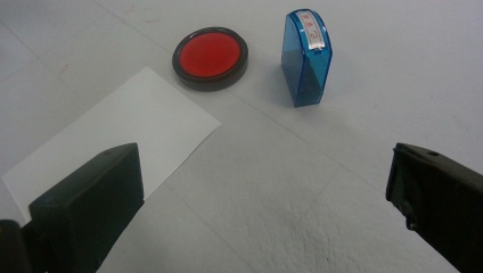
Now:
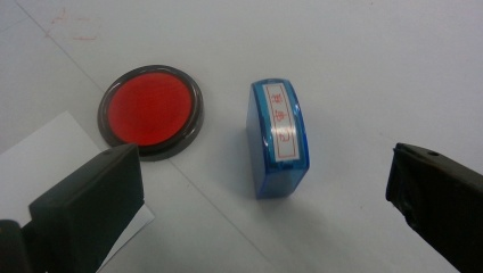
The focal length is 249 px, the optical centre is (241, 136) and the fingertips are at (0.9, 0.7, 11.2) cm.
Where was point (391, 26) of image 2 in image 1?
out of view
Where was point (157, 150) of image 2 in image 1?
[219, 79]
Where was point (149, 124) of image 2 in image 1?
[211, 64]
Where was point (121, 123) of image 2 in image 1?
[190, 66]
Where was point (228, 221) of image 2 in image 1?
[275, 122]
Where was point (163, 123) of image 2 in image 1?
[221, 62]
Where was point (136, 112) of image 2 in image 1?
[200, 57]
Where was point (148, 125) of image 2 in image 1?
[210, 64]
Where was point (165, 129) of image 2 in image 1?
[223, 65]
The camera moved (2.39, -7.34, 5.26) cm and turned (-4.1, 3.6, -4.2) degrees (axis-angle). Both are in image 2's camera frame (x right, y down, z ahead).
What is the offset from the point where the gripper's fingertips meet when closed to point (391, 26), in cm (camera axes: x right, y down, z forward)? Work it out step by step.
In image 1: out of view, so can't triangulate
Depth by eye ≈ 20.8 cm
Right of the camera ≈ 12.7 cm
Down from the camera ≈ -9.3 cm
Offset = (right, down, depth) - fingertips = (12.7, -9.3, 20.8) - (0.9, 0.7, 11.2) = (11.8, -10.0, 9.6) cm
Between the fingers? no
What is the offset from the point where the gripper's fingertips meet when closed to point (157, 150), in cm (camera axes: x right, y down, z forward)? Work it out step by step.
In image 1: (219, 79)
Lens distortion: small
Without the rotation = (219, 79) rotated by (4.1, -3.6, 4.2) degrees = (208, 57)
Shift in y = 57 - 150 = -93 px
Pixels from centre = 57 - 136 = -79 px
Depth = (focal length · move down - pixels from centre · move ahead) / shift = (249 · (-7.34) - (-79) · 5.26) / (-93) = (-1827.66 - (-415.54)) / (-93) = -1412.12 / (-93) = 15.2 cm
Right of the camera = (x - centre x) · depth / focal length = (157 - 241) · 15.2 / 249 = -5.1 cm
Down from the camera = (y - centre y) · depth / focal length = (150 - 136) · 15.2 / 249 = 0.9 cm
Offset = (right, down, depth) - fingertips = (-5.1, 0.9, 15.2) - (0.9, 0.7, 11.2) = (-6.0, 0.2, 4.0) cm
Between the fingers? no
